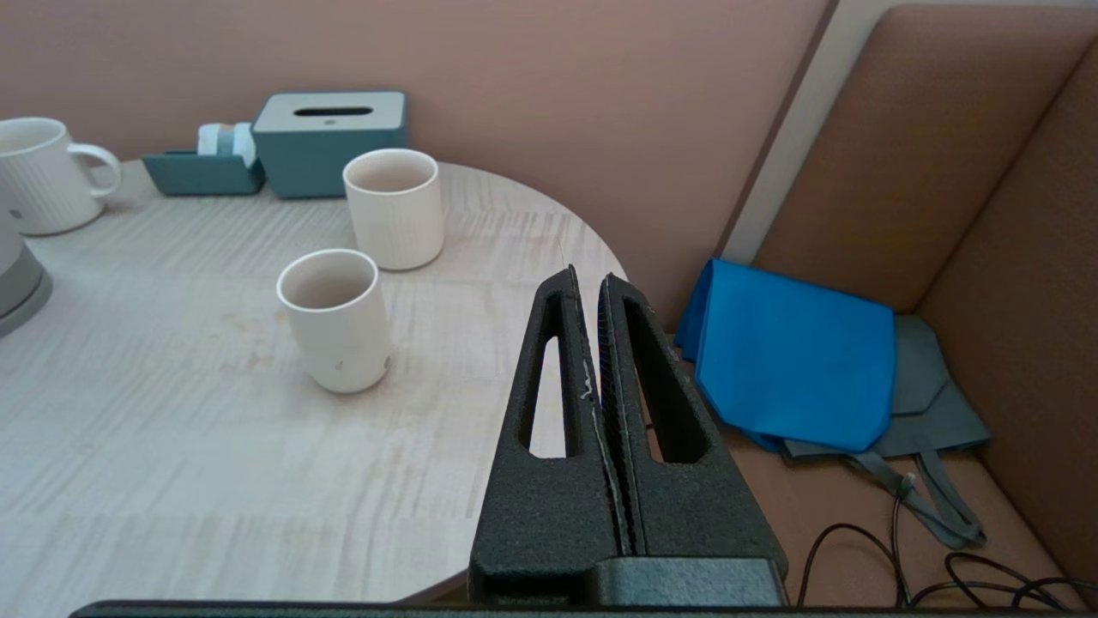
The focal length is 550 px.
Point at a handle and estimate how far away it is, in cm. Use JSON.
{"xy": [78, 148], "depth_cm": 58.9}
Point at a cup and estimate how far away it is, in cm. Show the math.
Pixel: (51, 196)
Endpoints: (60, 122), (60, 231)
Apparent span = 231 - 122 = 109 px
Physical span: about 11.8 cm
Depth = focal length * physical span / apparent span = 550 * 11.8 / 109 = 59.5 cm
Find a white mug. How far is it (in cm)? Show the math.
Pixel: (329, 286)
Endpoints: (317, 251), (363, 389)
Apparent span = sqrt((363 - 317)^2 + (389 - 251)^2) = 145 px
Physical span: about 11.6 cm
Depth = focal length * physical span / apparent span = 550 * 11.6 / 145 = 44.0 cm
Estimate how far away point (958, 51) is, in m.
0.64
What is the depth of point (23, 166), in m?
0.55
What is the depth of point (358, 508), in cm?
38.6
